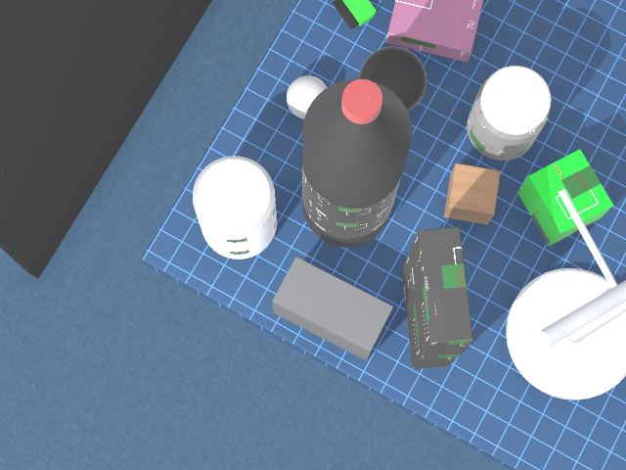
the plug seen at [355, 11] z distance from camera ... 126 centimeters
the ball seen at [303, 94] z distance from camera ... 120 centimeters
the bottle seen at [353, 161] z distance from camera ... 97 centimeters
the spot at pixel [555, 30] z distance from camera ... 127 centimeters
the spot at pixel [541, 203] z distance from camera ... 117 centimeters
